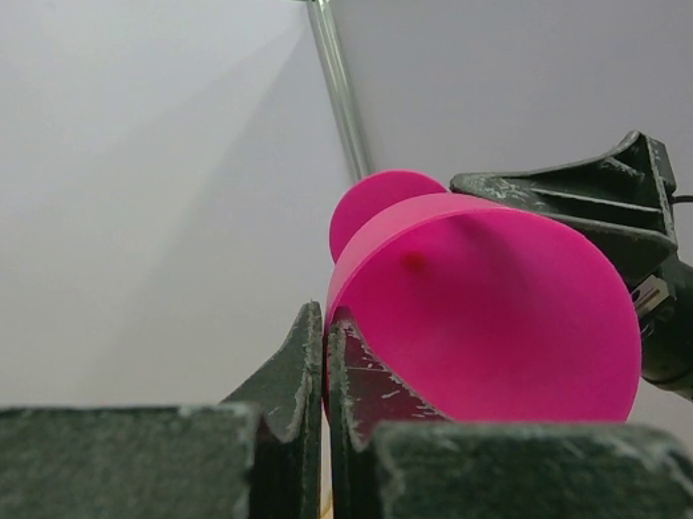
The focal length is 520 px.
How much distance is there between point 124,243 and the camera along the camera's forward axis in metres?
0.674

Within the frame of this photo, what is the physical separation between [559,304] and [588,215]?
0.237ft

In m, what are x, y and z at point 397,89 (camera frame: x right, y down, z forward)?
(0.088, -0.295, 0.897)

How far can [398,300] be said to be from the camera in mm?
183

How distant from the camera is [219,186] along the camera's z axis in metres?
0.786

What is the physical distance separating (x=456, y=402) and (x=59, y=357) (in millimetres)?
581

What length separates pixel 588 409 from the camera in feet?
0.480

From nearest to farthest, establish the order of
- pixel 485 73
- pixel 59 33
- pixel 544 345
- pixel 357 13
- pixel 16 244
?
pixel 544 345 < pixel 16 244 < pixel 59 33 < pixel 485 73 < pixel 357 13

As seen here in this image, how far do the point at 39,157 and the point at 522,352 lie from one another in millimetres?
638

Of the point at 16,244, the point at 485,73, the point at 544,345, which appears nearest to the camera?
the point at 544,345

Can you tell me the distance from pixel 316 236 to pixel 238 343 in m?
0.239

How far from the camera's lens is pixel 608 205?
209 mm

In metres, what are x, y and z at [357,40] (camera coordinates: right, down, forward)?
(0.020, -0.399, 0.936)

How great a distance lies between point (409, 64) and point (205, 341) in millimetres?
558

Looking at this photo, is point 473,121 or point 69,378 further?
point 473,121

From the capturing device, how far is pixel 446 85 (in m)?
0.829

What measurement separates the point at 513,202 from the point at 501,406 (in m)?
0.079

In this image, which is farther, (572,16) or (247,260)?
(247,260)

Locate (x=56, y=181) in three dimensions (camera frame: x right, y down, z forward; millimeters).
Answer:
(-360, -97, 623)

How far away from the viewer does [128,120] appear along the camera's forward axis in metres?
0.695

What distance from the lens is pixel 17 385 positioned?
1.876 ft

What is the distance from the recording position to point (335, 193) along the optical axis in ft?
3.128

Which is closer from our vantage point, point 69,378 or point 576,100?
point 69,378
